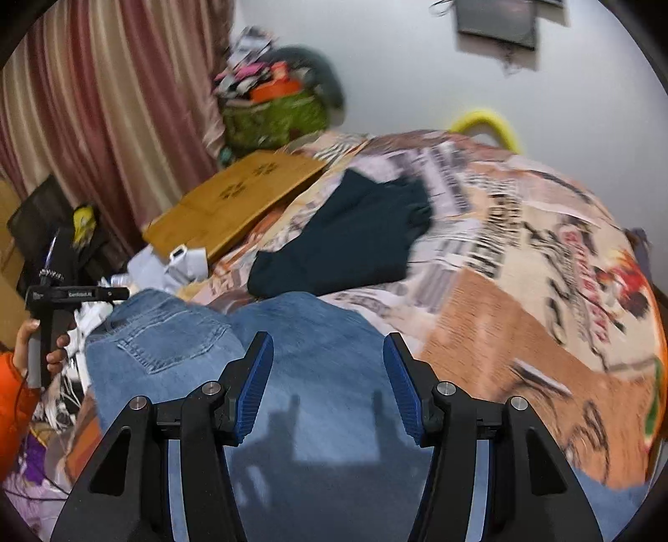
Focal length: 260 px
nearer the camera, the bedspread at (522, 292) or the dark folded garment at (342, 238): bedspread
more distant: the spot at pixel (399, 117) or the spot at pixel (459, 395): spot at pixel (399, 117)
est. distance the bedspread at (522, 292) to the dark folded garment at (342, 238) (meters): 0.26
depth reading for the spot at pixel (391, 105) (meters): 1.21
